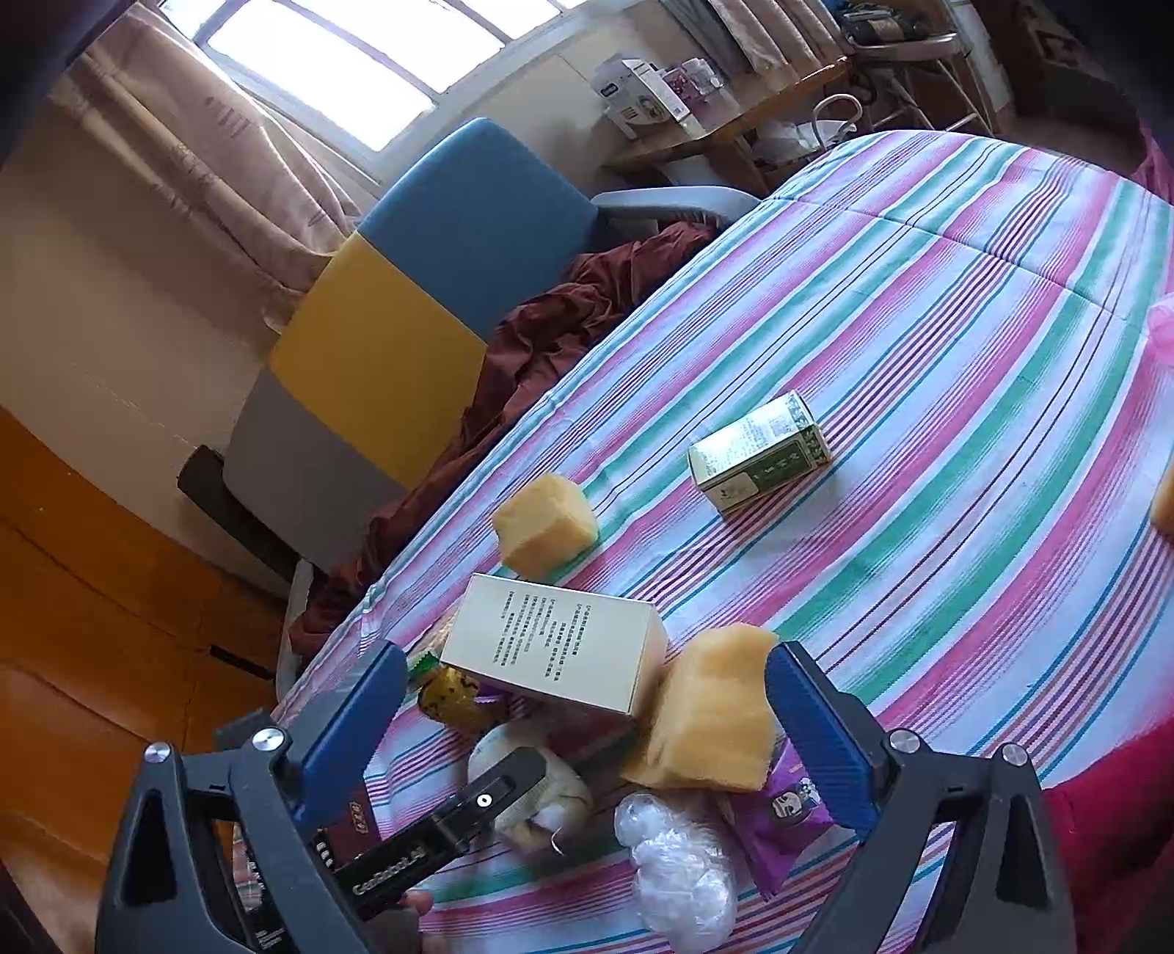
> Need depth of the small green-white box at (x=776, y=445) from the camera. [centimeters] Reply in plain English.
Its depth is about 20.2 cm.
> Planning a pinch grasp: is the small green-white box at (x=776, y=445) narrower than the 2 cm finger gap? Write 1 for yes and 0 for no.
0
